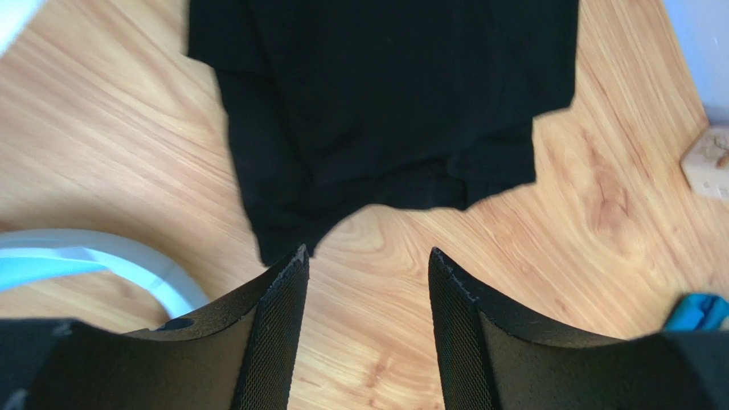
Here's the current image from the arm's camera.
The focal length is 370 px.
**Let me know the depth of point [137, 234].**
22.4 cm

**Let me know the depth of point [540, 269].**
37.0 cm

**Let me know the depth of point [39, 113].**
19.0 cm

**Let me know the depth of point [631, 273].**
43.4 cm

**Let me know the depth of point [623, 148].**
36.5 cm

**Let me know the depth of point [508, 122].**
28.7 cm

